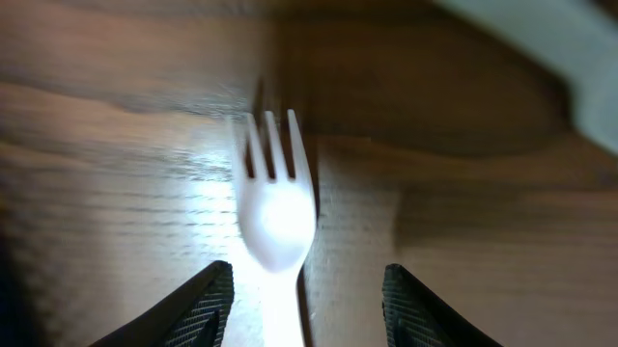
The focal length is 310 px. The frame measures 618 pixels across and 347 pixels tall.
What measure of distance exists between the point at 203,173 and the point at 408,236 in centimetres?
7.2

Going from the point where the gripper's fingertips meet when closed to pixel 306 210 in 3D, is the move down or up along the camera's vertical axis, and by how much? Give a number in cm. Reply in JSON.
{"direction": "up", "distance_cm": 2.3}

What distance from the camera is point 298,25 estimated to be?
82 millimetres

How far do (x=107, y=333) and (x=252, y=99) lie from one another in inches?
4.84

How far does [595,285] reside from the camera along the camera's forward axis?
111mm

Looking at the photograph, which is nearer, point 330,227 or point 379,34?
point 379,34

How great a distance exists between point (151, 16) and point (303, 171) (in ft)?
0.196

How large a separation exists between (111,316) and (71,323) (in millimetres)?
20

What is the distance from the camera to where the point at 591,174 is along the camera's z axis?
0.094m

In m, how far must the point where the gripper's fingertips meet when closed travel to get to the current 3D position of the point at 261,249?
0.020

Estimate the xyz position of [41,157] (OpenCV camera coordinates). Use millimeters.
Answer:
(-87, -5, 102)

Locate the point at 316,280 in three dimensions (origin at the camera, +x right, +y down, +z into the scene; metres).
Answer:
(0.004, 0.040, 0.116)

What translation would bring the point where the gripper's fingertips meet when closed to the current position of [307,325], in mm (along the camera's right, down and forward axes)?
(1, 27, 31)

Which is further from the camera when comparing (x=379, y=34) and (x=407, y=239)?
(x=407, y=239)

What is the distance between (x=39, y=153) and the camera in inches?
3.98

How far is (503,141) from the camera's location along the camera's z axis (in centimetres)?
9.1

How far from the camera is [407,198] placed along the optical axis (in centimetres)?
10.0

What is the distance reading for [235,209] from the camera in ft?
0.345

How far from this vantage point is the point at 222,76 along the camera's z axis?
0.289 ft

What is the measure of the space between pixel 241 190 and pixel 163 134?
29 mm

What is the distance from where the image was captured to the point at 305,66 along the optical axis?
8.6 centimetres

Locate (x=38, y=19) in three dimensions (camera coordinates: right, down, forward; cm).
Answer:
(-7.3, -4.1, 8.5)

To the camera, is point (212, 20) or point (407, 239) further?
point (407, 239)

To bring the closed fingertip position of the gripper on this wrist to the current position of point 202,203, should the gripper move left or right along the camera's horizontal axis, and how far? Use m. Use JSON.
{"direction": "left", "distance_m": 0.035}

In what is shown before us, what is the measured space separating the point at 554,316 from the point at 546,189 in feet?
0.187
